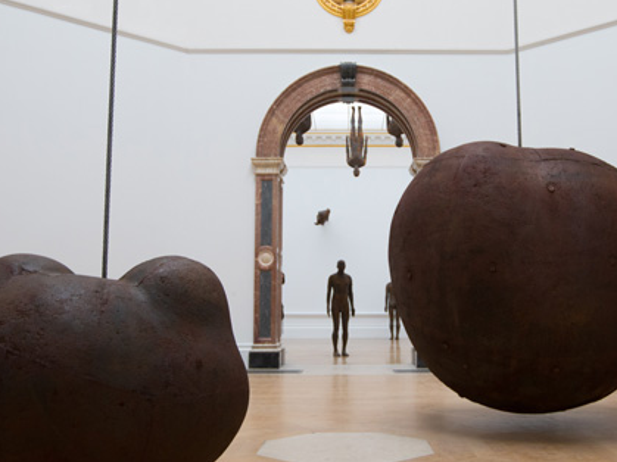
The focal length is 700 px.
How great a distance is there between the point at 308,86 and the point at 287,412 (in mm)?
5355

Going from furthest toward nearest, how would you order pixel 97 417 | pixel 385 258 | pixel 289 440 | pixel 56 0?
pixel 385 258
pixel 56 0
pixel 289 440
pixel 97 417

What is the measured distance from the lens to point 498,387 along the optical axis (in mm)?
4083

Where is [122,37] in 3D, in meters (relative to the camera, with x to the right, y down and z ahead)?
(-2.41, -2.55, 9.40)

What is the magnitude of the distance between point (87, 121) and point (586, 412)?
22.1 feet

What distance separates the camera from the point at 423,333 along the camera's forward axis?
4.33m

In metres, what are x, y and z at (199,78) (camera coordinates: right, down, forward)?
(-1.51, -2.14, 9.97)

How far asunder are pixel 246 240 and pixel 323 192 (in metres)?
7.01

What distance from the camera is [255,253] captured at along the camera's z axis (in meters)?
9.71

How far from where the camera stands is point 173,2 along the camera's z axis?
994cm

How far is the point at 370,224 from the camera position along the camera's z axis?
16.4 meters

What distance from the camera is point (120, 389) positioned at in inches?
85.4

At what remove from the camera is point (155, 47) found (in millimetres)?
9733

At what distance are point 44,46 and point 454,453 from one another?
717cm

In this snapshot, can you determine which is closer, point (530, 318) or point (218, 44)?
point (530, 318)

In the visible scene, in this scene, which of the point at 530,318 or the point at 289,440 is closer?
the point at 530,318

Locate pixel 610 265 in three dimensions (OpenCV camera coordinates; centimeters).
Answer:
(170, 20, 383)

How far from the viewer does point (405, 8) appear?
32.2 ft

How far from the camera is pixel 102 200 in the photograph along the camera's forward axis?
30.2 feet

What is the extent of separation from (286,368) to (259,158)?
2869mm

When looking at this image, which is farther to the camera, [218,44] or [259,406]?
[218,44]

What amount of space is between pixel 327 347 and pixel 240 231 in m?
4.18

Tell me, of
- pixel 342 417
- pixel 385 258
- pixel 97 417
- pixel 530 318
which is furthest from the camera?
pixel 385 258
